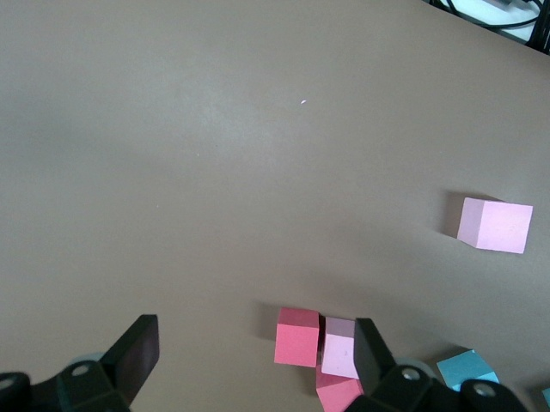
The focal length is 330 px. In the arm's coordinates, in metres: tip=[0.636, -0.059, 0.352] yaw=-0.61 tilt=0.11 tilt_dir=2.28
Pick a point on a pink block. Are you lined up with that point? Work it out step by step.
Pink block: at (337, 364)
Going straight down, the gripper lands at: (295, 235)
Error right in the image: about 0.059 m
Error up in the image: about -0.178 m
Image right, in the arm's axes = (cos(yaw), sin(yaw)) = (cos(-0.61), sin(-0.61)) = (0.820, -0.573)
Image up, in the arm's axes = (-sin(yaw), cos(yaw)) = (0.573, 0.820)
Move = error right * image right + error up * image up = 0.059 * (0.820, -0.573) + (-0.178) * (0.573, 0.820) = (-0.054, -0.180) m
New position = tip + move = (0.636, -0.059) + (-0.054, -0.180) = (0.582, -0.239) m
Distance to move = sqrt((-0.054)^2 + (-0.180)^2) = 0.188 m
Lined up (within 0.02 m)? 0.188 >= 0.02, so no
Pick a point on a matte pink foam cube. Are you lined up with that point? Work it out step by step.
Matte pink foam cube: at (493, 225)
Going straight down, the gripper lands at: (295, 235)
Error right in the image: about 0.260 m
Error up in the image: about 0.018 m
Image right, in the arm's axes = (cos(yaw), sin(yaw)) = (cos(-0.61), sin(-0.61)) = (0.820, -0.573)
Image up, in the arm's axes = (-sin(yaw), cos(yaw)) = (0.573, 0.820)
Move = error right * image right + error up * image up = 0.260 * (0.820, -0.573) + 0.018 * (0.573, 0.820) = (0.224, -0.134) m
New position = tip + move = (0.636, -0.059) + (0.224, -0.134) = (0.860, -0.193) m
Distance to move = sqrt(0.224^2 + (-0.134)^2) = 0.261 m
Lined up (within 0.02 m)? 0.261 >= 0.02, so no
